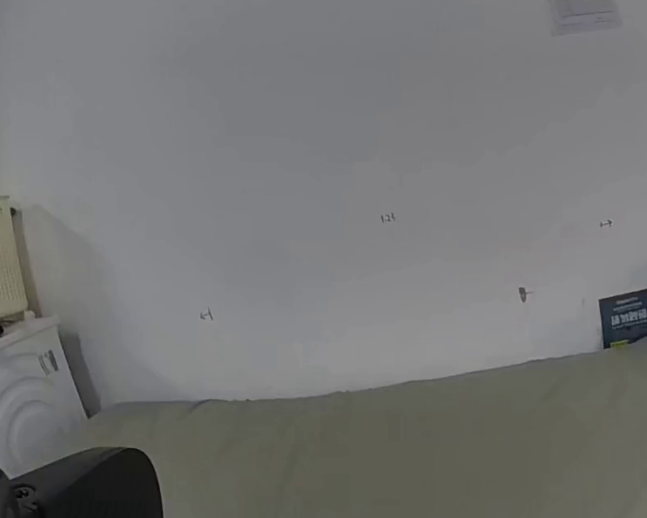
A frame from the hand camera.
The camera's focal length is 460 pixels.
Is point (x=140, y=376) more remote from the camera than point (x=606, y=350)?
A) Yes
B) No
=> A) Yes
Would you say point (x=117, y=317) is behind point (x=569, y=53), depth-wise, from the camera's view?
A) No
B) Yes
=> B) Yes
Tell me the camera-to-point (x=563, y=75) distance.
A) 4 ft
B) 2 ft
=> A) 4 ft
